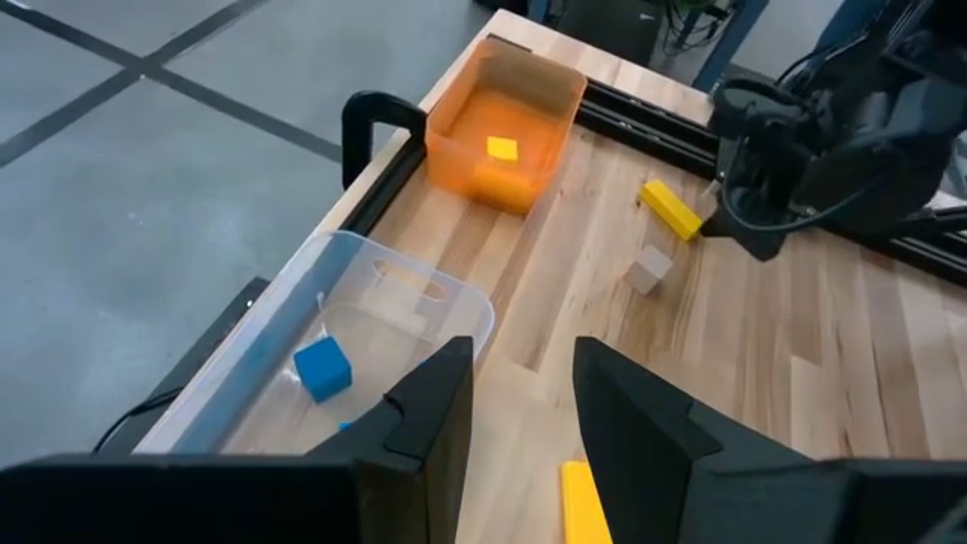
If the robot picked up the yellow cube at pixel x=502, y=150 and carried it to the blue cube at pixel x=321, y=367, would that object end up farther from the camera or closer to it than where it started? closer
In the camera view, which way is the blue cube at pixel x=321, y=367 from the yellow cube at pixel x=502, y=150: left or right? left
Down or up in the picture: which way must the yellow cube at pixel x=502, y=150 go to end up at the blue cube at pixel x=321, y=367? down
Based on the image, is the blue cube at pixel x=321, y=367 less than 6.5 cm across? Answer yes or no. Yes
